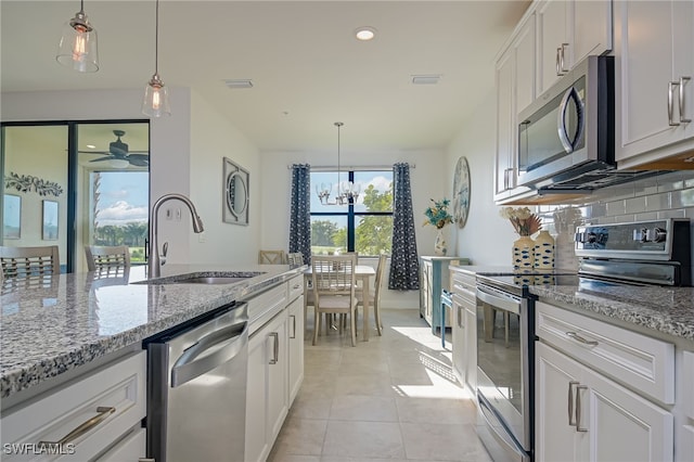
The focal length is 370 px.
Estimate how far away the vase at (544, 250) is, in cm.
236.5
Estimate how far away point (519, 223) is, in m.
2.570
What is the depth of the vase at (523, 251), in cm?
243.2
